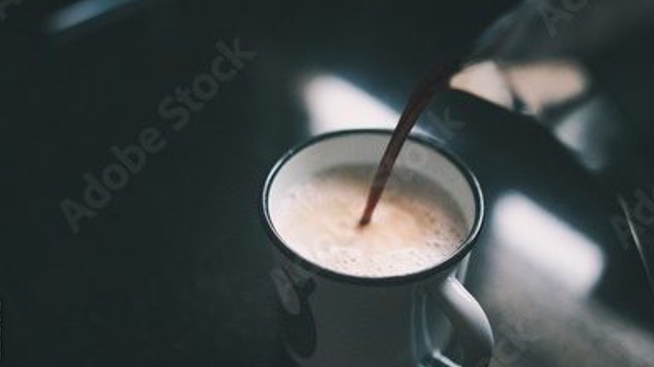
<question>How far away does the coffee in mug seen at <389, 230> sit from the point where this was shot?
a: 0.100 meters
b: 0.276 meters
c: 0.166 meters
d: 0.459 meters</question>
<answer>d: 0.459 meters</answer>
<question>How long is the mug rim seen at <375, 280> please?
a: 0.035 meters
b: 0.083 meters
c: 0.054 meters</question>
<answer>b: 0.083 meters</answer>
<question>How long is the coffee in mug seen at <389, 230> physically?
a: 0.082 meters
b: 0.053 meters</question>
<answer>a: 0.082 meters</answer>
<question>The white enamel mug seen at <378, 306> — depth?
a: 0.893 meters
b: 0.406 meters</question>
<answer>b: 0.406 meters</answer>
